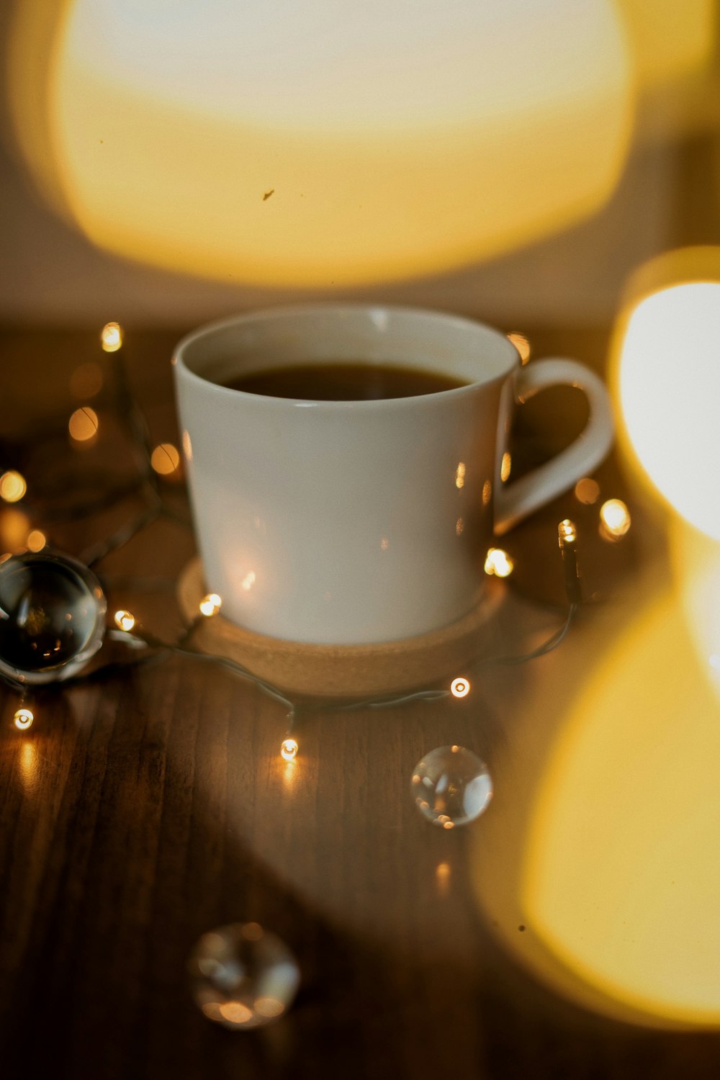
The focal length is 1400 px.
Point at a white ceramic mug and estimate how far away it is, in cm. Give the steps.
Location: (361, 469)
Opposite edges: (192, 505), (610, 417)
Span in the image = sqrt((610 - 192)^2 + (505 - 417)^2) = 427 px
Physical span: about 10.9 cm
Depth = focal length * physical span / span in the image = 1400 * 10.9 / 427 = 35.7 cm
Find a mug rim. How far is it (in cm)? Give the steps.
Location: (343, 310)
Opposite edges: (175, 349), (515, 349)
Span in the image = 515 - 175 = 340 px
Physical span: about 9.6 cm
Depth = focal length * physical span / span in the image = 1400 * 9.6 / 340 = 39.5 cm
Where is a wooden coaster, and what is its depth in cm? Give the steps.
Location: (343, 659)
Opposite edges: (194, 643), (476, 656)
Span in the image = sqrt((476 - 194)^2 + (656 - 643)^2) = 282 px
Physical span: about 7.3 cm
Depth = focal length * physical span / span in the image = 1400 * 7.3 / 282 = 36.2 cm
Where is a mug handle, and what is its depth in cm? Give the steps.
Location: (568, 457)
Opposite edges: (501, 535), (585, 369)
Span in the image = sqrt((585 - 501)^2 + (535 - 369)^2) = 186 px
Physical span: about 5.2 cm
Depth = focal length * physical span / span in the image = 1400 * 5.2 / 186 = 39.1 cm
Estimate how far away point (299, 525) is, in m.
0.349
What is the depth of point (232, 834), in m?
0.307
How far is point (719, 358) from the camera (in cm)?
46.4
